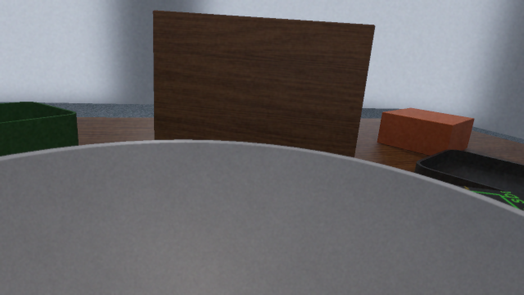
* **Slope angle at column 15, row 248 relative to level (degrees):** 61 deg
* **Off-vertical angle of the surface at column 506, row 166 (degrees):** 1 deg
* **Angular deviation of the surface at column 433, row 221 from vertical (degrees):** 19 deg
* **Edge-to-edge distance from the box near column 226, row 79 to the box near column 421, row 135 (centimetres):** 20 cm
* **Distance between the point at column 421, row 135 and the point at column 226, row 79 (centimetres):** 29 cm
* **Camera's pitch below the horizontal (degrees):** 16 deg
